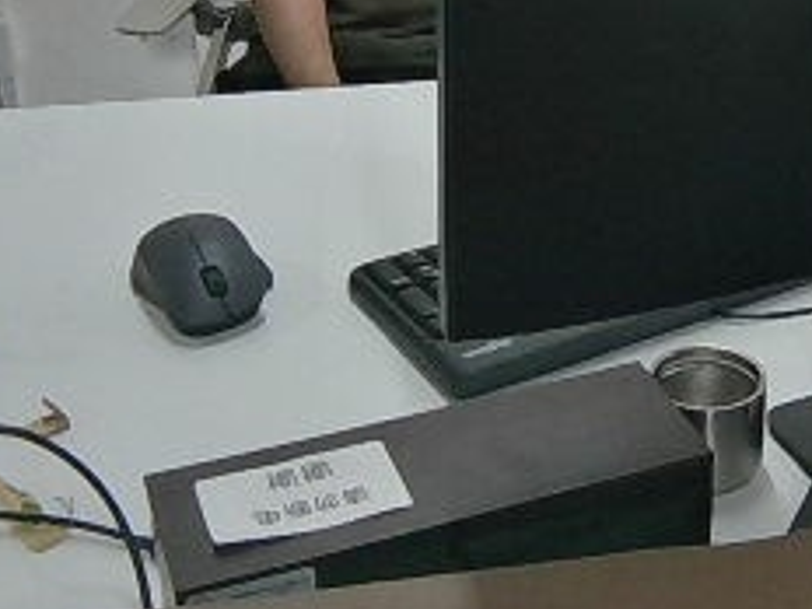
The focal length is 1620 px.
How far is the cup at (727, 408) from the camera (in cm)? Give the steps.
Actual span ≈ 6.6 cm
Edges: (694, 346), (758, 467)
Span in the image = sqrt((758 - 694)^2 + (467 - 346)^2) = 137 px
Depth = focal length * actual span / span in the image = 1620 * 6.6 / 137 = 78.0 cm
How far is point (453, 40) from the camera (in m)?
0.575
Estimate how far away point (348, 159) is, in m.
1.101
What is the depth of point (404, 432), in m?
0.706
